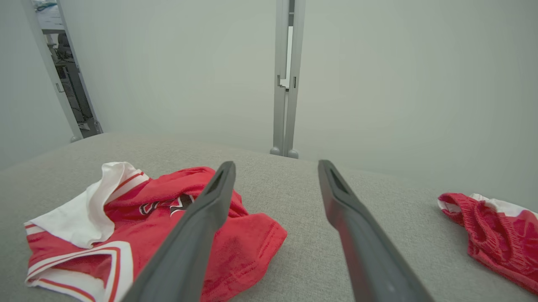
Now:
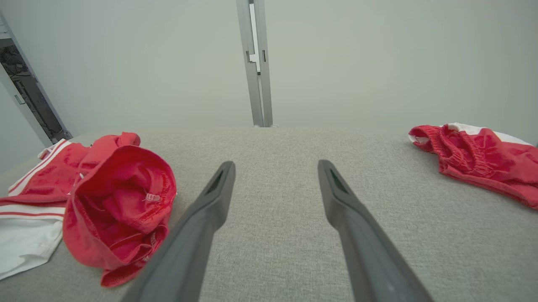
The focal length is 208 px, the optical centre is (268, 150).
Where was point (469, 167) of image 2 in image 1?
[503, 257]
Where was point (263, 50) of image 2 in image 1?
[294, 76]
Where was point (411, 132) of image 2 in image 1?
[441, 198]
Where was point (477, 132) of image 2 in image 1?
[517, 214]
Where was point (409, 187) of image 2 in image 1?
[432, 268]
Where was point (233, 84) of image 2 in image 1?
[260, 104]
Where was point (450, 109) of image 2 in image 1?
[486, 165]
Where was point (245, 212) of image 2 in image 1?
hidden
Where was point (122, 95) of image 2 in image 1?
[153, 98]
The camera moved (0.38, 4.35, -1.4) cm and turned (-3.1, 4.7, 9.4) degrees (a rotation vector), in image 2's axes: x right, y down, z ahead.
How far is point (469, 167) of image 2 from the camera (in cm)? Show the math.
In image 1: (503, 257)
Lens distortion: too large to triangulate
Estimated depth ≈ 25.5 cm
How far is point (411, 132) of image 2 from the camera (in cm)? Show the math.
In image 1: (441, 198)
Lens distortion: small
Without the rotation = (441, 198) rotated by (3.1, -4.7, -9.4) degrees = (417, 158)
Disparity in y = 158 - 132 = 26 px
Pixels from centre = 158 - 150 = 8 px
Depth = (focal length * move down - pixels from centre * move ahead) / disparity = (208 * 4.35 - 8 * (-1.4)) / 26 = (904.8 - (-11.2)) / 26 = 916 / 26 = 35.2 cm
